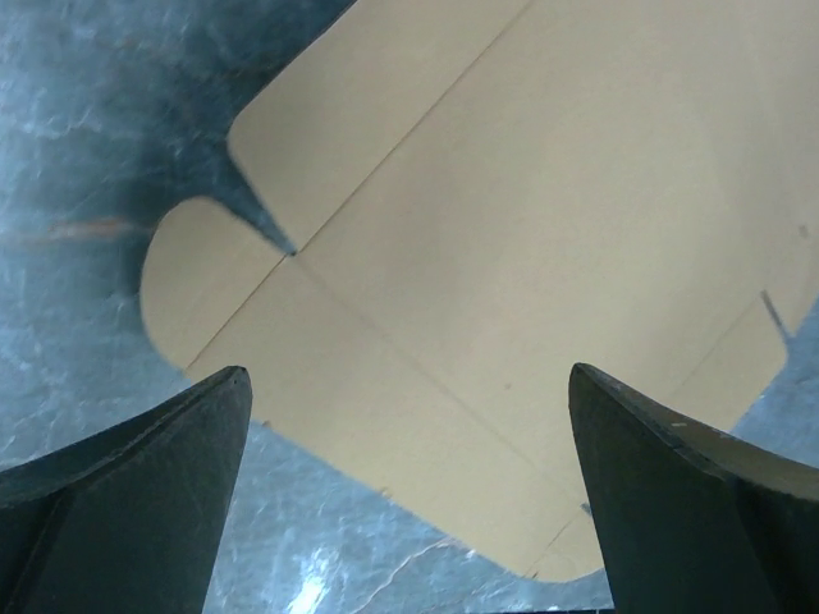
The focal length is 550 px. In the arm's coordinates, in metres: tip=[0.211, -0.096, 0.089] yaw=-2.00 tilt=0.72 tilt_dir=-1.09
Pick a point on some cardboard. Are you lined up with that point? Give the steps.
Cardboard: at (580, 230)
Going straight down, the gripper lands at: (309, 296)
Gap right in the image ≈ 0.140 m
Gap up in the image ≈ 0.013 m
Image right, in the arm's axes = (cos(yaw), sin(yaw)) = (cos(-2.00), sin(-2.00)) = (-0.416, -0.909)
Image up, in the arm's axes = (-sin(yaw), cos(yaw)) = (0.909, -0.416)
Move = gap right · image right + gap up · image up = 0.140 · (-0.416, -0.909) + 0.013 · (0.909, -0.416) = (-0.046, -0.133) m
Goal = tip + move = (0.211, -0.096) + (-0.046, -0.133) = (0.165, -0.229) m
Distance to move = √((-0.046)² + (-0.133)²) = 0.141 m
Lined up (within 0.02 m)? 0.141 ≥ 0.02, so no
